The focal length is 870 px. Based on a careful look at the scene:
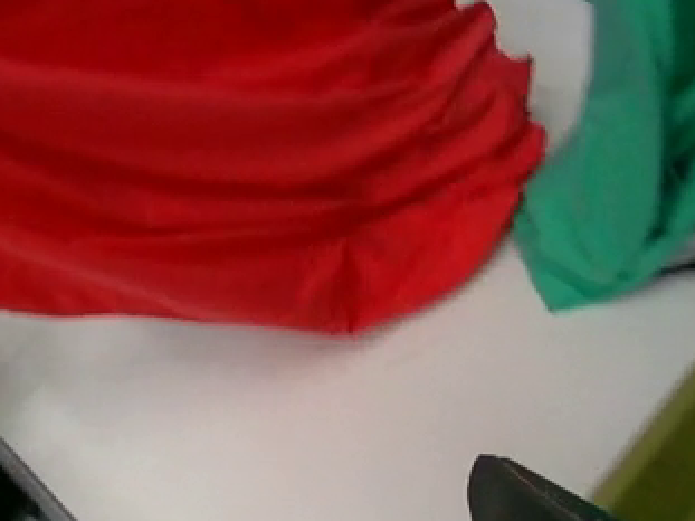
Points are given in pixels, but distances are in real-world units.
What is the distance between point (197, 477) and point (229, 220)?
7.71 inches

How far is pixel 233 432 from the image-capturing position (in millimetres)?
599

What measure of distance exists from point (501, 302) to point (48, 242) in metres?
0.309

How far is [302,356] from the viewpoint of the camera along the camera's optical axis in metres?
0.620

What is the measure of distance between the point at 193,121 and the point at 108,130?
0.047 meters

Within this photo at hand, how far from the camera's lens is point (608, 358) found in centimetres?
55.3

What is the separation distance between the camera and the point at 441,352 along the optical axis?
1.933ft

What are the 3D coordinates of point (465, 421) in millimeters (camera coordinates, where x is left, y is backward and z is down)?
(-74, -554, 102)

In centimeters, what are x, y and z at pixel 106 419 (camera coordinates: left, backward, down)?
(18.3, -64.0, 12.0)

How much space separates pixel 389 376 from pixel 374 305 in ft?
0.161

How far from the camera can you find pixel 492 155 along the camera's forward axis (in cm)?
60.2

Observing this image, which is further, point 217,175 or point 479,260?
point 479,260

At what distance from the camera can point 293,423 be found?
0.588 m

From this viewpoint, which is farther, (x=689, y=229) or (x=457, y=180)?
(x=457, y=180)

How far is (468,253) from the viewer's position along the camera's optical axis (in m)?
0.600

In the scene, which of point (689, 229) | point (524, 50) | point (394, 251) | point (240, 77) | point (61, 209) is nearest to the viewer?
point (61, 209)

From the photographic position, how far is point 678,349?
544 millimetres

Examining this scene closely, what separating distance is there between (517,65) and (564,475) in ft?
0.883

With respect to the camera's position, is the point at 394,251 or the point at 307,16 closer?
the point at 307,16

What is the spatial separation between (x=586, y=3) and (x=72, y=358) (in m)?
0.496

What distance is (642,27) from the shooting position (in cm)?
42.2

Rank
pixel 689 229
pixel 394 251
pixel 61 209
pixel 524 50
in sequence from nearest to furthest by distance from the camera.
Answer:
pixel 61 209, pixel 689 229, pixel 394 251, pixel 524 50

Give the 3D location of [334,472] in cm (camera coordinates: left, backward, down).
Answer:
(0.8, -55.8, 13.7)
